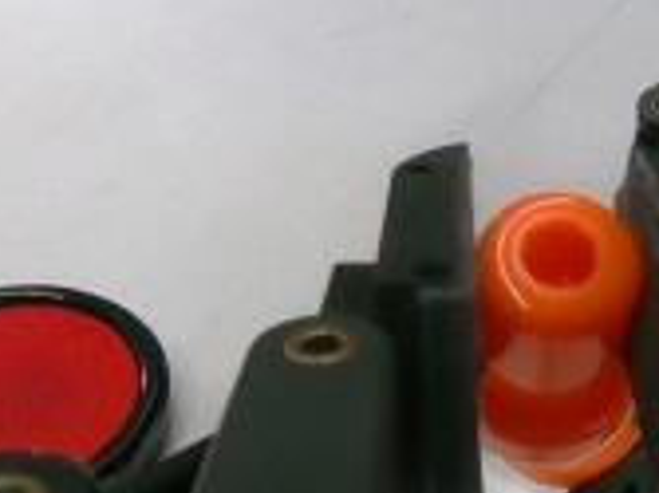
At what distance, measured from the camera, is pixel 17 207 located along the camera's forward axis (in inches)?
10.92

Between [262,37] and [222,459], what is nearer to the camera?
[222,459]

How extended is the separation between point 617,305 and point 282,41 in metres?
0.286

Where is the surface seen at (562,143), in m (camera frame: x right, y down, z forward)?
(0.090, -0.040, 0.323)

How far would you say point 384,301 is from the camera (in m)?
0.080

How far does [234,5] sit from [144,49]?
0.049 metres

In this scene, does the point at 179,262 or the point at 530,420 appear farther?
the point at 179,262

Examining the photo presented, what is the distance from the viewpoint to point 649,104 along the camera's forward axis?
0.161m

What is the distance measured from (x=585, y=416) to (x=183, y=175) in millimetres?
214

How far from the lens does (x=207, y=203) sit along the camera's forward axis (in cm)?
28.4

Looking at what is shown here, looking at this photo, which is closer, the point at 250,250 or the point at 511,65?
the point at 250,250

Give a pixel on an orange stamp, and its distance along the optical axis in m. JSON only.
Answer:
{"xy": [554, 329], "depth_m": 0.091}

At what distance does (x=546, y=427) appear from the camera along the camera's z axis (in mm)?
98

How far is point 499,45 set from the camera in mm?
373

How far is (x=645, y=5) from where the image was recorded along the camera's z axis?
1.360ft

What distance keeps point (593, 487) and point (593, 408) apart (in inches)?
1.53

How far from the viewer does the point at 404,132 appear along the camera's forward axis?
321 mm

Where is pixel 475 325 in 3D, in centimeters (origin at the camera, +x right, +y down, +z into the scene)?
(1.4, 0.7, 7.9)
